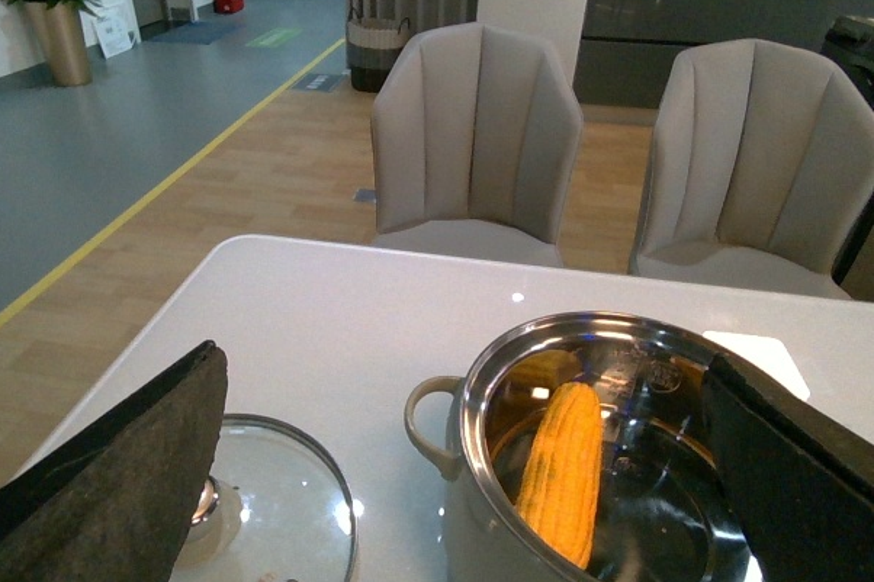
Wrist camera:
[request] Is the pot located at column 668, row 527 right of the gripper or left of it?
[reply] Right
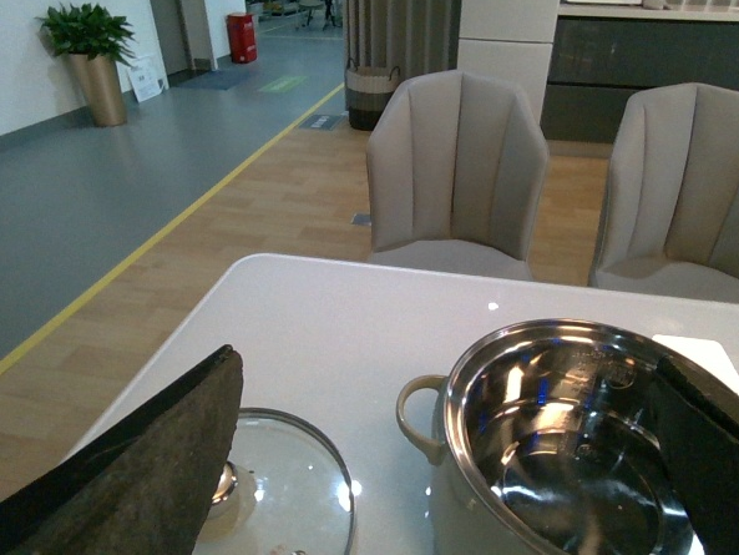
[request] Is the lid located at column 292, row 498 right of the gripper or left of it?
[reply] Left
